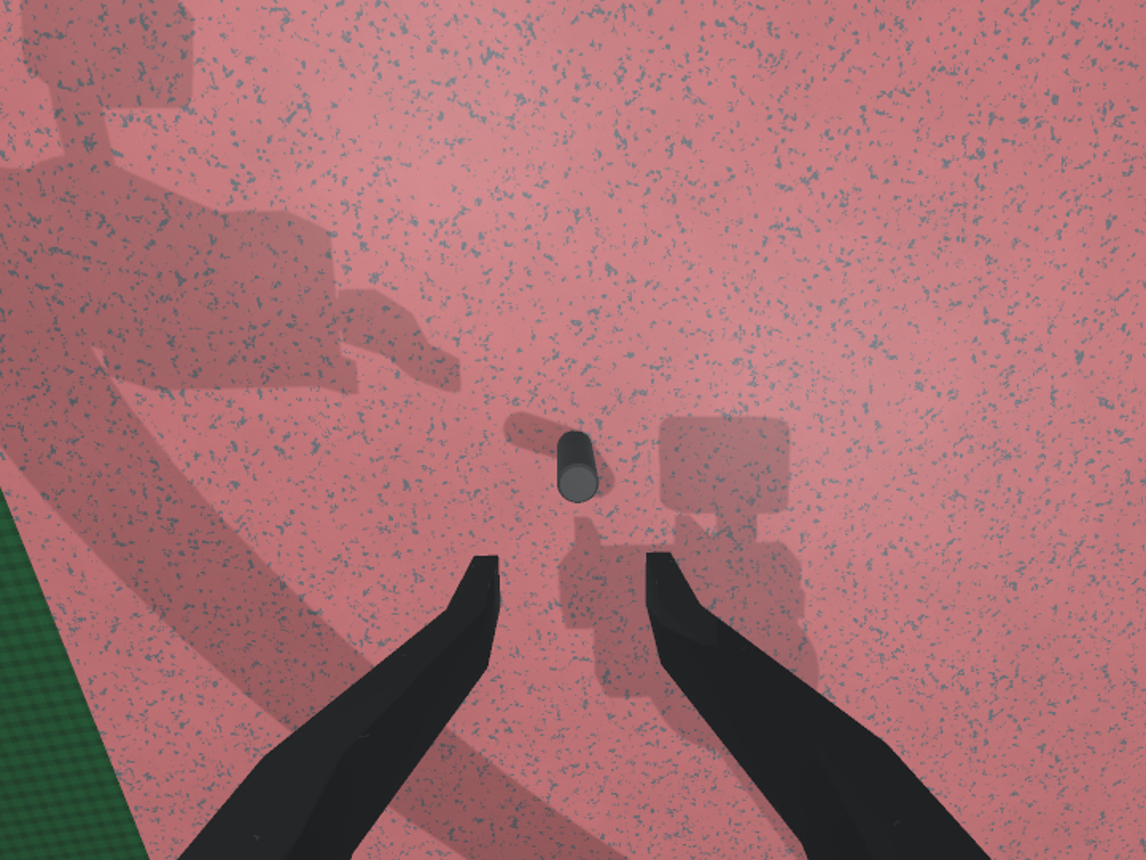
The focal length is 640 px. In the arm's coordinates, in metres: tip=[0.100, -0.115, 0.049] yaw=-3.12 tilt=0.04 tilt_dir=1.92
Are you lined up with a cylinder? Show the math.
Cylinder: at (576, 467)
Where the gripper would land: (565, 431)
Offset right in the image ≈ 0.004 m
Offset up in the image ≈ -0.001 m
Image right, in the arm's axes = (cos(yaw), sin(yaw)) = (cos(-3.12), sin(-3.12)) = (-1.000, -0.022)
Image up, in the arm's axes = (-sin(yaw), cos(yaw)) = (0.022, -1.000)
Move = offset right × image right + offset up × image up = 0.004 × (-1.000, -0.022) + (-0.001) × (0.022, -1.000) = (-0.004, 0.001) m
New position = tip + move = (0.100, -0.115) + (-0.004, 0.001) = (0.096, -0.114) m
Distance to move = √((-0.004)² + 0.001²) = 0.004 m
Lined up (within 0.02 m)? 0.004 < 0.02, so yes
